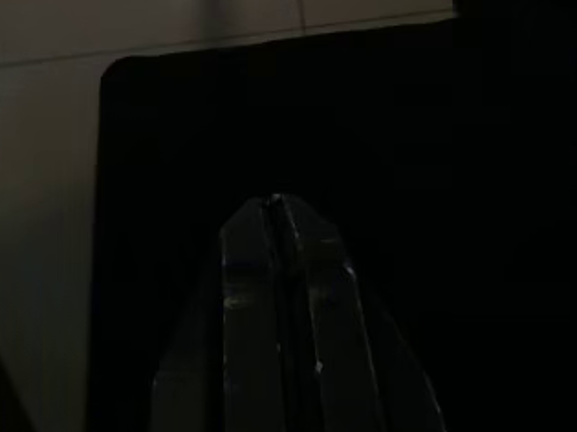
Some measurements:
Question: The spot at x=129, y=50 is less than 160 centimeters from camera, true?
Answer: yes

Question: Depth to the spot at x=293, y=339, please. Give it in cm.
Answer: 8.1 centimeters, roughly.

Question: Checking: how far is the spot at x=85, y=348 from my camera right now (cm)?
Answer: It's about 71.7 centimeters away.

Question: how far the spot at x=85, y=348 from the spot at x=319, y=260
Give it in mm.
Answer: approx 668 millimeters

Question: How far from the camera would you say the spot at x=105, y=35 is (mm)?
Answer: About 900 millimeters.

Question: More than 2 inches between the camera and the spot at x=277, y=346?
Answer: yes

